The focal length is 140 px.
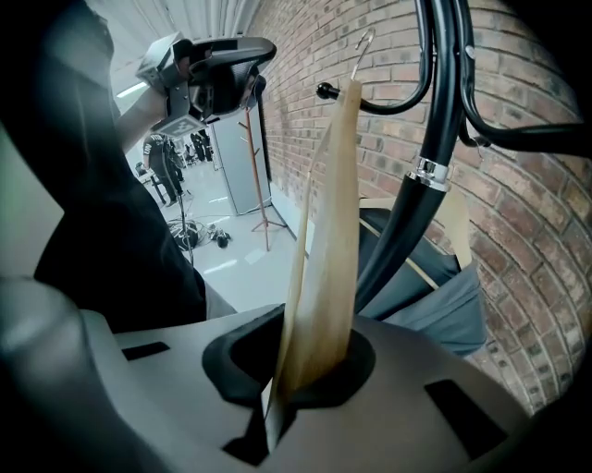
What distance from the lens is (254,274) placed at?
3.839 ft

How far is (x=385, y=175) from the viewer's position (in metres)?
0.414

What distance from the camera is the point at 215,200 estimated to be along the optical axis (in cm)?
224.6

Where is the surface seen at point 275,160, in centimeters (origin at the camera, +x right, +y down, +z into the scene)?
(-21.9, -80.6, 141.1)

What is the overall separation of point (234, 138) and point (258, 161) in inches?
15.32

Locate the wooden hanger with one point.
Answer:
(329,232)

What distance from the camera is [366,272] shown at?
226 millimetres

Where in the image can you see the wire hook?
[363,43]

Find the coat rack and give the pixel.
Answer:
(422, 175)

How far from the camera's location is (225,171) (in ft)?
4.663

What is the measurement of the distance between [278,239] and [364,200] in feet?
4.075

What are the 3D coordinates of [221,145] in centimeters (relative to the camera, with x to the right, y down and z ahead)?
(-78.3, -94.5, 124.0)

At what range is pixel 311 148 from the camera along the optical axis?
2.483 ft

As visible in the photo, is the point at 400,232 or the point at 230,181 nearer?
the point at 400,232

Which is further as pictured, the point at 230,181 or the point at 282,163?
the point at 230,181

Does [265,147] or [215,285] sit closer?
[215,285]

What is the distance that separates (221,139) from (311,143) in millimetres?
1086

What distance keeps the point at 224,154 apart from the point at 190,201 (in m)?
1.576

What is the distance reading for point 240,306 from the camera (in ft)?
3.165

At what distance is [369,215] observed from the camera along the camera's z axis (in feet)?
0.977
